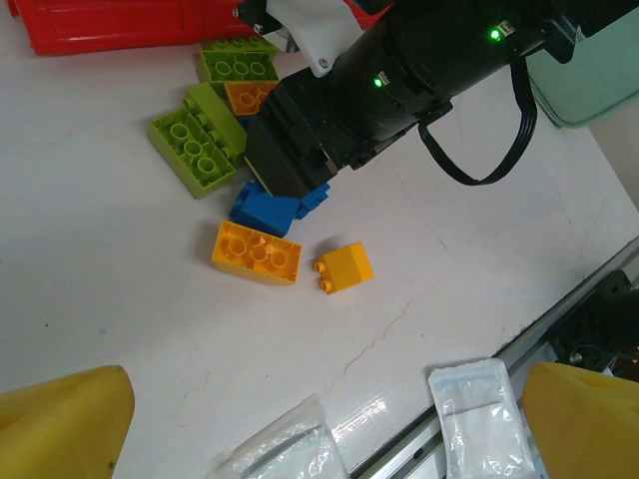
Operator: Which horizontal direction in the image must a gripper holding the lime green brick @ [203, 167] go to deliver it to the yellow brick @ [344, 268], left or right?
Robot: right
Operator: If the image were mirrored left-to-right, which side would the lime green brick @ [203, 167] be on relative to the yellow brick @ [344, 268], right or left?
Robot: right
